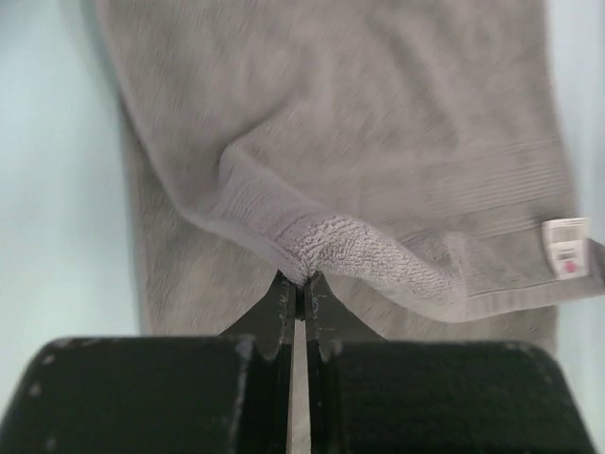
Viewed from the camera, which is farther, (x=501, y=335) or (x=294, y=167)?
(x=501, y=335)

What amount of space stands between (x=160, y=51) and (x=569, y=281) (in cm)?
35.4

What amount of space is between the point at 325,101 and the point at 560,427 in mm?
253

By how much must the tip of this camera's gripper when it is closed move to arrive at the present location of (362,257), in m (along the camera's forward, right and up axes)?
(0.010, 0.026, 0.006)

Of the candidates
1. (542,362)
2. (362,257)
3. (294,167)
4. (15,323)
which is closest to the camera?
(542,362)

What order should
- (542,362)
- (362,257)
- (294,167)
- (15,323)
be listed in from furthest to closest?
(294,167) > (15,323) > (362,257) > (542,362)

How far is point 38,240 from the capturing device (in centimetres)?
19.6

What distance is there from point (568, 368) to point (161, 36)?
45.7 cm

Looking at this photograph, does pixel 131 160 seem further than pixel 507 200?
No

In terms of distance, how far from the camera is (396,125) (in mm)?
280

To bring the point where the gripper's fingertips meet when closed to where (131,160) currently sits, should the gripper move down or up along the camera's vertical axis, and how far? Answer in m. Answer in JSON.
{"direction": "up", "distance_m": 0.059}

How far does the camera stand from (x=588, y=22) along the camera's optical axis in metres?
0.389

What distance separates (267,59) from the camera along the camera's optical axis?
0.245 m

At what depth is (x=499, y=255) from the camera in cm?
29.9

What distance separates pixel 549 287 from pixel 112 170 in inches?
13.15

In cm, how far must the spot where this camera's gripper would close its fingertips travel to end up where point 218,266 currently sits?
9.7

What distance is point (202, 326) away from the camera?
0.746 feet

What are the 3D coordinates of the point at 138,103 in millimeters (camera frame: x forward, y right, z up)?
(217, -99, 75)

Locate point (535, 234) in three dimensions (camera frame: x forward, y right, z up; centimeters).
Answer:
(31.2, 19.6, -0.3)

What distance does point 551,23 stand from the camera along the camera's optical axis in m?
0.366

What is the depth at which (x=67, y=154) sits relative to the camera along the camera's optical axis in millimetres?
202

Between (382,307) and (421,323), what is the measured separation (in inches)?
1.43

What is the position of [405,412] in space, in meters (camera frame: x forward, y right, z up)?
(0.031, 0.008, -0.015)

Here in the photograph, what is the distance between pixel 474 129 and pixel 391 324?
17.3 centimetres

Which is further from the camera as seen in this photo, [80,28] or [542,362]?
[80,28]

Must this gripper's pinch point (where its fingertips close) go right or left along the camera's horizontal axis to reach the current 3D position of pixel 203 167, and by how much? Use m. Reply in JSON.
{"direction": "left", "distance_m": 0.061}

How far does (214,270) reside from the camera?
23.0 cm
